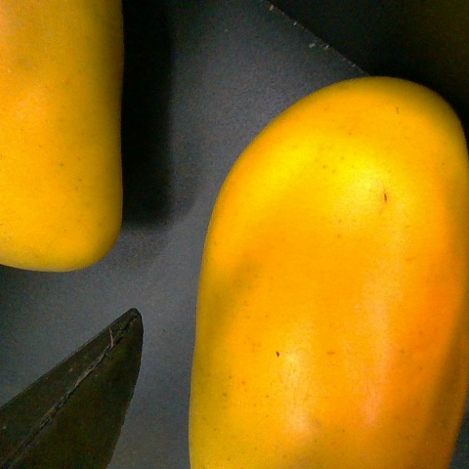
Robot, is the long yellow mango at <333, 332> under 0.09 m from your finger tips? yes
